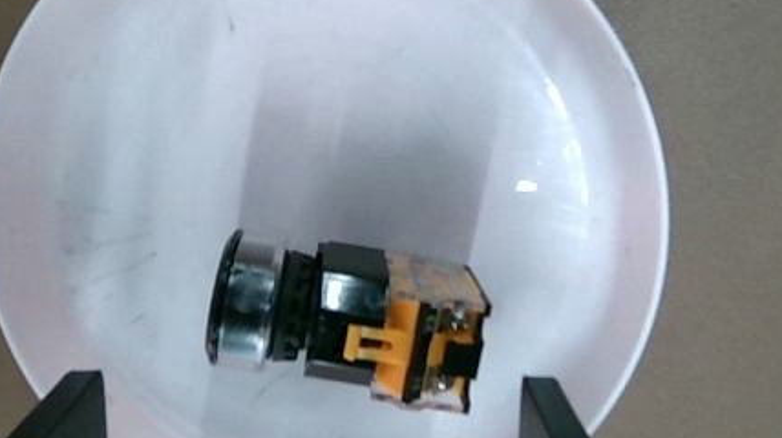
need the TCP aimed at the orange switch at x=353, y=325, camera frame up or down?
Up
need the TCP aimed at the pale pink plate at x=326, y=61, camera frame up or down?
Up
How far ahead, along the approach direction, is the orange switch at x=353, y=325 from the gripper fingers, in cm?
Approximately 0.7 cm
how far is the orange switch at x=353, y=325 off the gripper centerline, left or right, in cm?
0.8 cm right
